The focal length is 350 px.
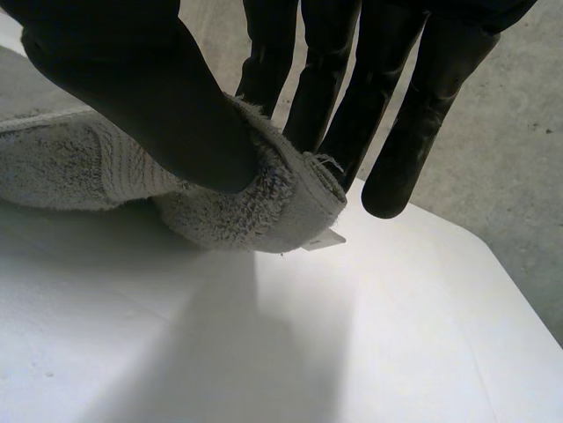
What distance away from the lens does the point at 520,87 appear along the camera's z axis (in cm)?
56.2

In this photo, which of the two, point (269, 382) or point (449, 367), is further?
point (449, 367)

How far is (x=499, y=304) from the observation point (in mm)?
390

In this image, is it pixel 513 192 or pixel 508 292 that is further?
pixel 513 192

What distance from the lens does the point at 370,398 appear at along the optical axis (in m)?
0.193

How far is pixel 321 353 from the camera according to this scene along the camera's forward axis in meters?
0.209

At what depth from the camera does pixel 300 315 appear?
233 mm

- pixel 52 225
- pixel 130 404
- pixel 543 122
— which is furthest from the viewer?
pixel 543 122

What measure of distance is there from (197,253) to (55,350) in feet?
0.370

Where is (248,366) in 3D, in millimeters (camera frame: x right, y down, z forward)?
(-15, 82, 179)

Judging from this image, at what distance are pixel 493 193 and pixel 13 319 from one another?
27.34 inches

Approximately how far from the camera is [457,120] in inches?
23.69

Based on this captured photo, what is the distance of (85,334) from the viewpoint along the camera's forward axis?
6.25 inches

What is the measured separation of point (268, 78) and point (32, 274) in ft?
0.506

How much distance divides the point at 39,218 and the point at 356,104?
0.203 metres

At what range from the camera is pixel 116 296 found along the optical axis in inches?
7.30

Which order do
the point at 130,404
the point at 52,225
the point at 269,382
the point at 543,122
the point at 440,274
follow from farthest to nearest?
the point at 543,122
the point at 440,274
the point at 52,225
the point at 269,382
the point at 130,404

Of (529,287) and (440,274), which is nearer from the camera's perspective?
(440,274)

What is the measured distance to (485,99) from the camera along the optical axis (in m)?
0.581

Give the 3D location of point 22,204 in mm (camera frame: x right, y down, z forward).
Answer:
(-160, -2, 214)

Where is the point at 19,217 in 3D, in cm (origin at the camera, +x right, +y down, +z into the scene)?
(-15.8, 0.5, 20.9)

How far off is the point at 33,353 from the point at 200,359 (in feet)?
0.231

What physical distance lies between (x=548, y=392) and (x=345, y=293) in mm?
179
